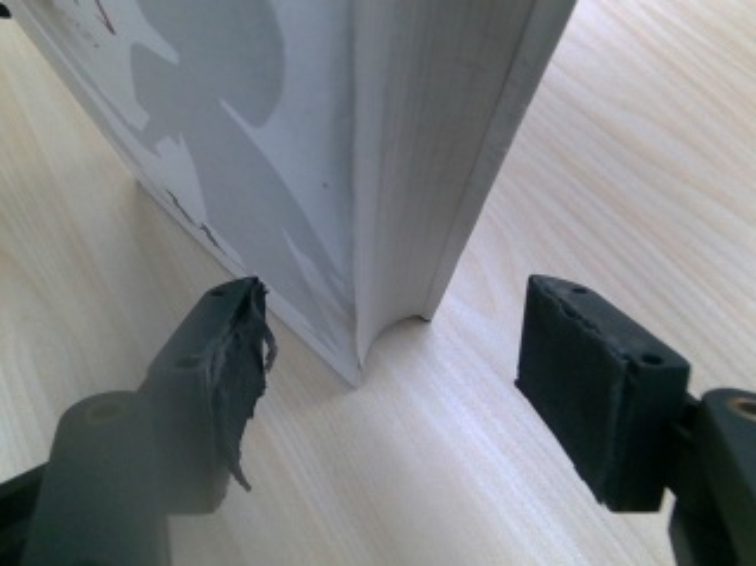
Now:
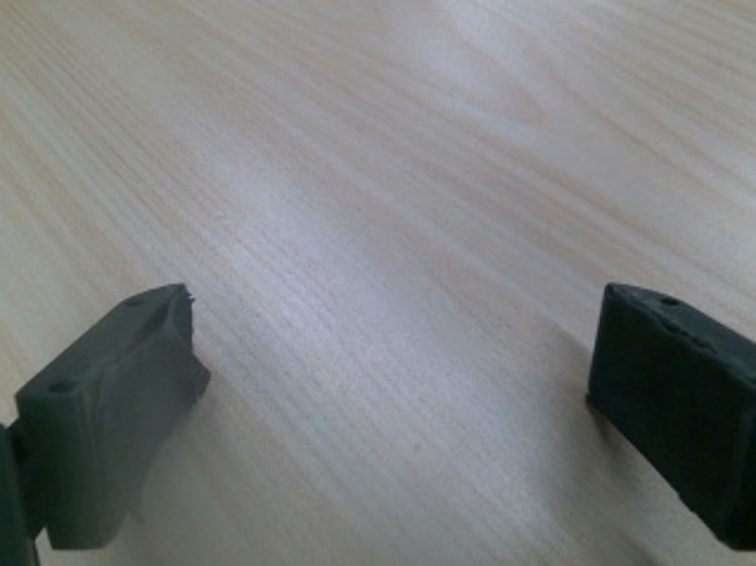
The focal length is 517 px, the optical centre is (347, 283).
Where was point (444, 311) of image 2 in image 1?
[401, 439]
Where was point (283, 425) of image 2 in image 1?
[303, 488]
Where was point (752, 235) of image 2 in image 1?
hidden
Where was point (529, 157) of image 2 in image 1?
[479, 343]
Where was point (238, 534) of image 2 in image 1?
[273, 539]
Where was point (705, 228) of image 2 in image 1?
hidden
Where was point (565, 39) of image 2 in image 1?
[531, 249]
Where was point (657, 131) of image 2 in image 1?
hidden
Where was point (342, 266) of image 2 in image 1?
[350, 399]
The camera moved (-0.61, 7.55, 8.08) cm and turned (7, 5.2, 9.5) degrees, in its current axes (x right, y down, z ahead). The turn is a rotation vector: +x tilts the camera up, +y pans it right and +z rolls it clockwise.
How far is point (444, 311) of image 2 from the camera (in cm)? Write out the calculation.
Match in image 1: (401, 439)
Lens distortion: small
Without the rotation = (401, 439) rotated by (-7, -5.2, -9.5) degrees = (387, 501)
Disparity in y = 501 - 311 = 190 px
Pixels from centre = 501 - 283 = 218 px
Depth = (focal length * move down - pixels from centre * move ahead) / disparity = (517 * 7.55 - 218 * 8.08) / 190 = (3903.35 - 1761.44) / 190 = 2141.91 / 190 = 11.3 cm
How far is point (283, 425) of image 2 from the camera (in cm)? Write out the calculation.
Match in image 1: (303, 488)
Lens distortion: small
Without the rotation = (303, 488) rotated by (-7, -5.2, -9.5) degrees = (294, 576)
Disparity in y = 576 - 425 = 151 px
Pixels from centre = 576 - 283 = 293 px
Depth = (focal length * move down - pixels from centre * move ahead) / disparity = (517 * 7.55 - 293 * 8.08) / 151 = (3903.35 - 2367.44) / 151 = 1535.91 / 151 = 10.2 cm
